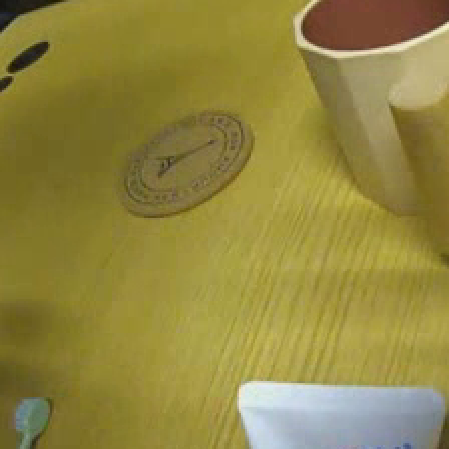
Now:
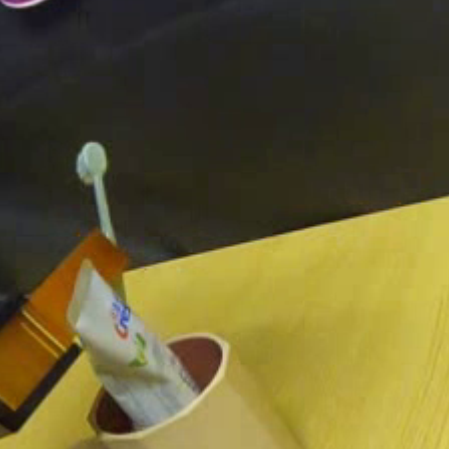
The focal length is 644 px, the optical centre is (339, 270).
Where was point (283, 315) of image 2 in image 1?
hidden
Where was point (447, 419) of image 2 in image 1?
out of view
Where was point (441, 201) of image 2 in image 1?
out of view
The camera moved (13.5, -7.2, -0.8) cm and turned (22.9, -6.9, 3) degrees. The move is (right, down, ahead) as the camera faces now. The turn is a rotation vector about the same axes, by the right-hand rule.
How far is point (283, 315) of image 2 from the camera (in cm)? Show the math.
In image 1: hidden, so can't triangulate
Depth ~ 48.4 cm
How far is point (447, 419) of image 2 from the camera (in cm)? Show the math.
In image 1: out of view, so can't triangulate
Depth ~ 31.5 cm
